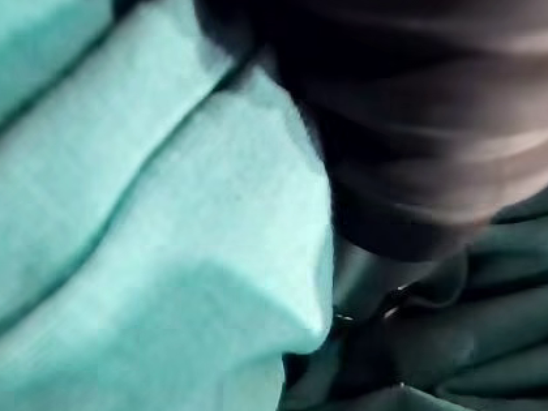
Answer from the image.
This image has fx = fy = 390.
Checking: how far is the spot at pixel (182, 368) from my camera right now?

Approximately 0.063 meters.

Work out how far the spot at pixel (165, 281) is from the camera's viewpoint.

Its depth is about 0.057 meters.

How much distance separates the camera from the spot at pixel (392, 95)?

It's about 0.063 meters away.

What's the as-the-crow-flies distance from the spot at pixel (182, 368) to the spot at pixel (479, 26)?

Straight line: 0.071 meters.

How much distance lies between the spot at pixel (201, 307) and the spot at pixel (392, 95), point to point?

0.044 meters

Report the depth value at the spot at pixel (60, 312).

I'd estimate 0.049 meters.

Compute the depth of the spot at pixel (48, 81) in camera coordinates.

0.049 meters, roughly.

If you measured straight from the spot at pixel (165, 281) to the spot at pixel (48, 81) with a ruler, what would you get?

My estimate is 0.032 meters.

